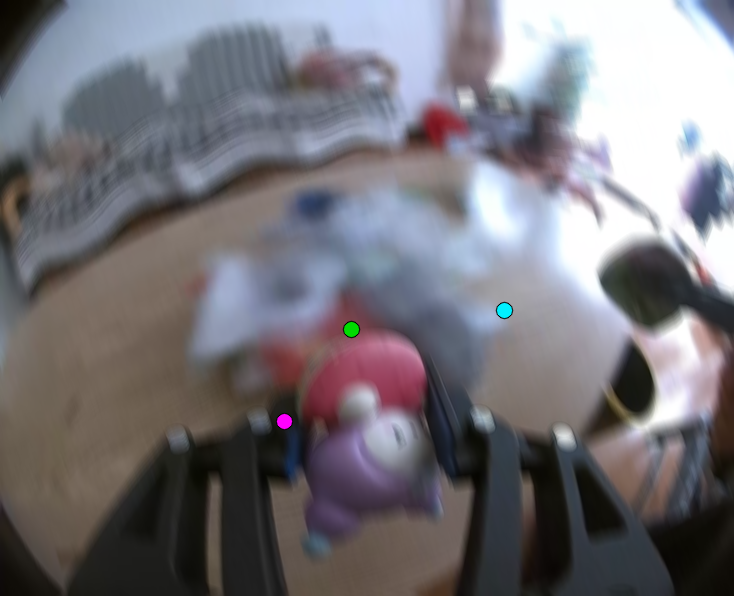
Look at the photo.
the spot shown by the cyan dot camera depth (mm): 278
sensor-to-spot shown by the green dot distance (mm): 223
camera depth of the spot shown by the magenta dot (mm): 81
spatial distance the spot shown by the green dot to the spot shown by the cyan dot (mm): 169
